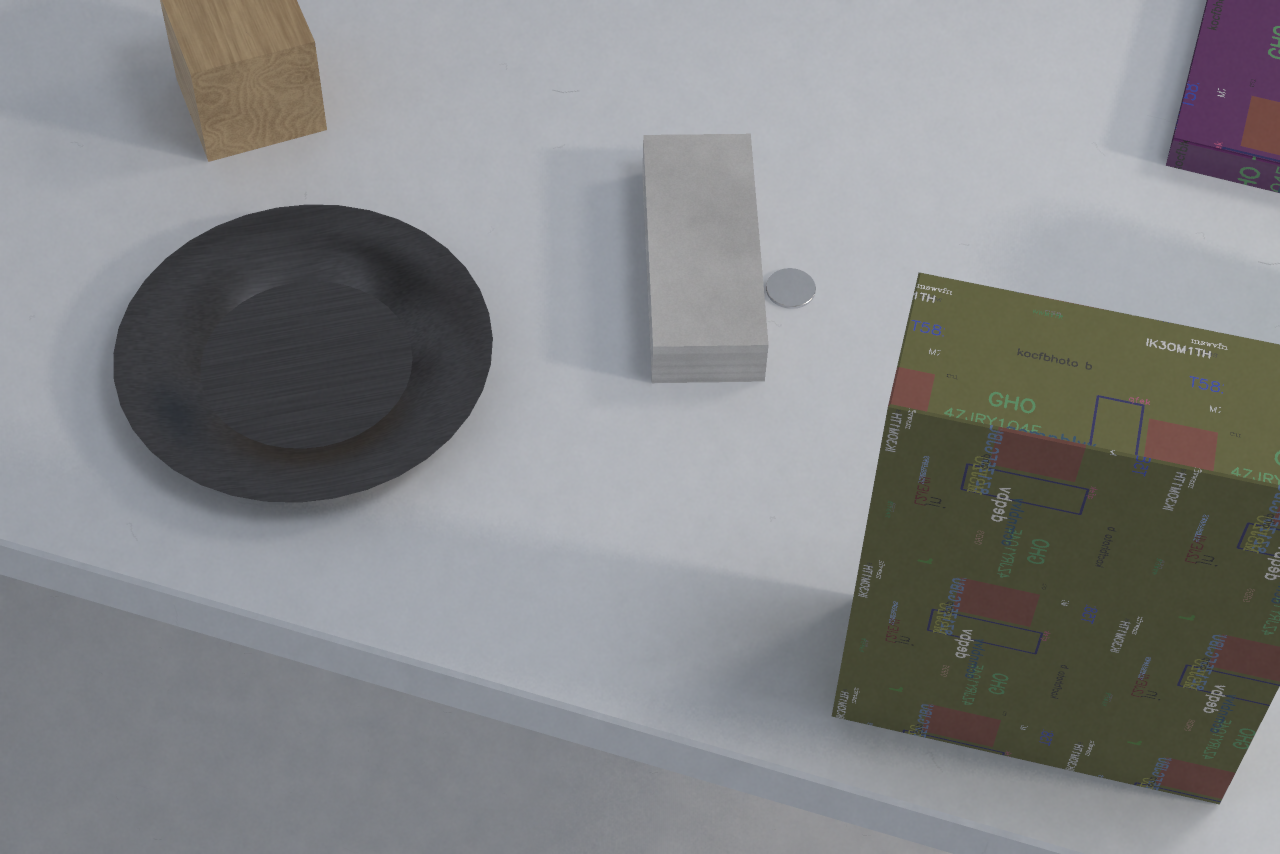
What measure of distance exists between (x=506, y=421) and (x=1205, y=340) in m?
0.343

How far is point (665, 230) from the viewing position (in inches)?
39.84

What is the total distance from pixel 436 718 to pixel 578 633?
2.803 feet

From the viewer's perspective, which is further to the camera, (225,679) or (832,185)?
(225,679)

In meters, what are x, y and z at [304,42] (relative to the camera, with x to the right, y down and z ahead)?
(-0.155, -0.178, 1.032)

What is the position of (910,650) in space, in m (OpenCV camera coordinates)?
(0.102, 0.084, 0.842)

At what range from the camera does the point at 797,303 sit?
3.346 feet

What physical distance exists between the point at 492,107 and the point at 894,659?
0.383 meters

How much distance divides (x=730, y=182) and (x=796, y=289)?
58mm

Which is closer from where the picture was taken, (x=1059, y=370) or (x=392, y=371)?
(x=1059, y=370)

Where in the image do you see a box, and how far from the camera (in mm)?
(1072,541), 761 mm

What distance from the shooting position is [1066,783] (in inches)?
34.72

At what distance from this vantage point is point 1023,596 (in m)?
0.795

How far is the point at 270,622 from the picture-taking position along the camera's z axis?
3.019ft

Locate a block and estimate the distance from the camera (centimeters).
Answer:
[703, 259], 100.2 centimeters

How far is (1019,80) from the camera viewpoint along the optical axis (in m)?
1.108

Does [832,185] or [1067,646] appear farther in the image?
[832,185]

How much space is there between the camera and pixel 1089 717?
2.785 ft

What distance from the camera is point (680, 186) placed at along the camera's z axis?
3.371ft
